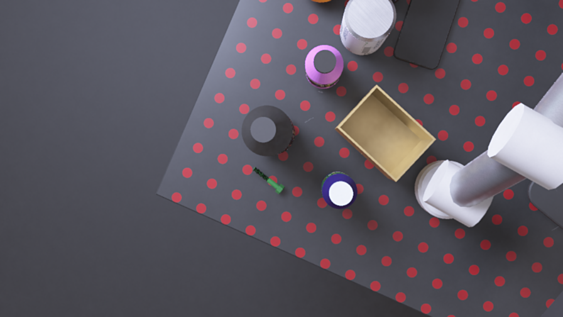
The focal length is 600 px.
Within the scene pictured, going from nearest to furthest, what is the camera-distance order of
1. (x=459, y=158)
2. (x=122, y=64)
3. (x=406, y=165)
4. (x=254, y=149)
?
(x=254, y=149)
(x=406, y=165)
(x=459, y=158)
(x=122, y=64)

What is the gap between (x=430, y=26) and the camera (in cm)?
87.4

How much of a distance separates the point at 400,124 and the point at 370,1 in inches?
7.93

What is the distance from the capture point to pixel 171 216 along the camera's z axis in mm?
1582

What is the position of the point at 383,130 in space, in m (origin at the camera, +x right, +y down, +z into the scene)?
(0.150, -0.041, 0.886)

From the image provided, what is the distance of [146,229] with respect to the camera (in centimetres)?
158.7

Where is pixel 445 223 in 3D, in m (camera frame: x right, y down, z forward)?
(0.242, 0.096, 0.888)

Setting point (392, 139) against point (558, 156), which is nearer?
point (558, 156)

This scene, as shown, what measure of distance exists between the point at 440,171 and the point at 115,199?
102.7 centimetres

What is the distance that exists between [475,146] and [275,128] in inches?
13.42

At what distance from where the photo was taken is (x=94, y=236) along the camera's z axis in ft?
5.23

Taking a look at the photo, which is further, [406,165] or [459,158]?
[459,158]

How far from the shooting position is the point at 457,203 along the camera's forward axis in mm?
762

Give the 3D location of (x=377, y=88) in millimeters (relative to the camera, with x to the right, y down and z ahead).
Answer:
(129, -93, 805)

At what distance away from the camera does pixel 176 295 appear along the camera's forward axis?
5.204 ft

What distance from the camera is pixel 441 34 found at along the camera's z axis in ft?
2.87

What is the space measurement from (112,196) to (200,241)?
0.26 meters

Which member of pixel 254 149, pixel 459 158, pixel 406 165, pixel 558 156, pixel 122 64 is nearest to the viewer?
pixel 558 156

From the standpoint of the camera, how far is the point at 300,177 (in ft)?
2.94

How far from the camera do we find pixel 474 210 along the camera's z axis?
762 millimetres

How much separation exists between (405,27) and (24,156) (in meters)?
1.14

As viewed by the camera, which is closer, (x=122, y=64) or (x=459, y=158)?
(x=459, y=158)

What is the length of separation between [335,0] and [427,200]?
1.072 feet
